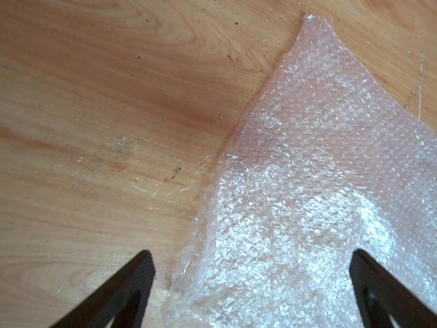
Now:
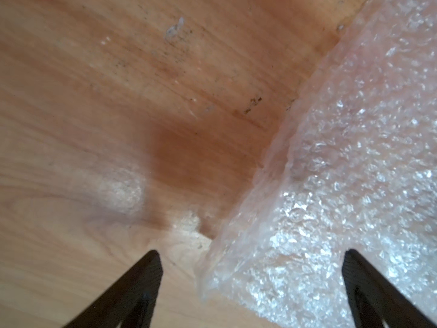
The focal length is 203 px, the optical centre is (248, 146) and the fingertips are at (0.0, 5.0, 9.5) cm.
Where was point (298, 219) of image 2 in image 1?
[232, 258]
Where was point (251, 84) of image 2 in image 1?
[172, 161]
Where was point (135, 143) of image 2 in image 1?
[102, 215]
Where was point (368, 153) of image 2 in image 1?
[268, 201]
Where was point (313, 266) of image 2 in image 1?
[253, 290]
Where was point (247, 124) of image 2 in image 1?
[174, 185]
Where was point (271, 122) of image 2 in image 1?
[190, 180]
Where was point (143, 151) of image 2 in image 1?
[107, 218]
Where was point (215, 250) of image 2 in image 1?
[174, 294]
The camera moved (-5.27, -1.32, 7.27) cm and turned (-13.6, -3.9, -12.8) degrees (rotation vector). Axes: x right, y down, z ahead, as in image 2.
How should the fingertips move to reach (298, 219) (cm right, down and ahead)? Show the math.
Match in image 1: (232, 258)
Lens distortion: small
Without the rotation = (232, 258) rotated by (13.6, 3.9, 12.8) degrees = (230, 197)
Disparity in x = 230 - 298 = -68 px
Pixels from centre = 230 - 248 = -18 px
Depth = (focal length · move right - pixels from centre · move ahead) / disparity = (203 · (-5.27) - (-18) · 7.27) / (-68) = (-1069.81 - (-130.86)) / (-68) = -938.95 / (-68) = 13.8 cm
Right of the camera ≈ 3.4 cm
Down from the camera ≈ 4.6 cm
From the fingertips = (right, down, depth) - fingertips = (3.4, 4.6, 13.8) - (0.0, 5.0, 9.5) = (3.4, -0.4, 4.3) cm
Between the fingers? no
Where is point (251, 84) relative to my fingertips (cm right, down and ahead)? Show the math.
Match in image 1: (172, 161)
Lens distortion: small
Without the rotation = (172, 161) rotated by (13.6, 3.9, 12.8) degrees = (190, 97)
Disparity in x = 190 - 251 = -61 px
Pixels from centre = 190 - 248 = -58 px
Depth = (focal length · move right - pixels from centre · move ahead) / disparity = (203 · (-5.27) - (-58) · 7.27) / (-61) = (-1069.81 - (-421.66)) / (-61) = -648.15 / (-61) = 10.6 cm
Right of the camera ≈ 0.2 cm
Down from the camera ≈ -3.0 cm
From the fingertips = (right, down, depth) - fingertips = (0.2, -3.0, 10.6) - (0.0, 5.0, 9.5) = (0.2, -8.0, 1.1) cm
Between the fingers? no
